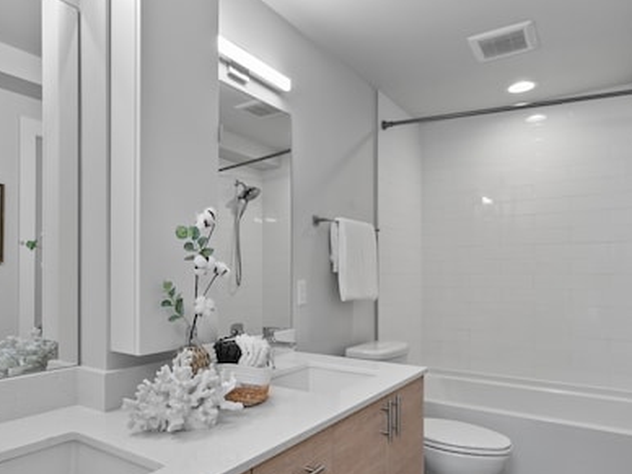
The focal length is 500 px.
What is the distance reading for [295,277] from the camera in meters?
2.42

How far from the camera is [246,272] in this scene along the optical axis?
6.67 feet

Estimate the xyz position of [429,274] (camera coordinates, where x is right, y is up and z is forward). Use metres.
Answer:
(0.85, -0.30, 4.00)

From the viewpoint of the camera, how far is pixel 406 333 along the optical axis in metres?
3.68

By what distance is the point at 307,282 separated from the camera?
2514mm

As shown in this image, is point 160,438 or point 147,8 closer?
point 160,438

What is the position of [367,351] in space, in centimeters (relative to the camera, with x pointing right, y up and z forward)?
(27, -63, 277)

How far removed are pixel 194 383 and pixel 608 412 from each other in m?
2.96

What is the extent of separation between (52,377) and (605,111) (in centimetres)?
364

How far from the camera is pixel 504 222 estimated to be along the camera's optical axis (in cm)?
378

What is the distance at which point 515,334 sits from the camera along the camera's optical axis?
3.68m

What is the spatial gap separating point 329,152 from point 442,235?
5.13ft

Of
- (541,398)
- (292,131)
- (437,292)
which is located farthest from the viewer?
(437,292)

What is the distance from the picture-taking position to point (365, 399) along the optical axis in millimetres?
1458

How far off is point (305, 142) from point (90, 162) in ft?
4.38

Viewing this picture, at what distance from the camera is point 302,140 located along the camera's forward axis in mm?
2522

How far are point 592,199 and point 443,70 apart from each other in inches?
52.7

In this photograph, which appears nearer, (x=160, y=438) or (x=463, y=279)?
(x=160, y=438)

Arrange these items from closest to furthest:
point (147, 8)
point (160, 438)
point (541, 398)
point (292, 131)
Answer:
point (160, 438) → point (147, 8) → point (292, 131) → point (541, 398)

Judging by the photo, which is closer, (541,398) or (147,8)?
(147,8)

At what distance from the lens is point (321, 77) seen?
108 inches

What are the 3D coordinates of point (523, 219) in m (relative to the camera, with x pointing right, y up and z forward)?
(1.42, 0.11, 3.73)

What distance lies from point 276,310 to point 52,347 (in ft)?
3.58
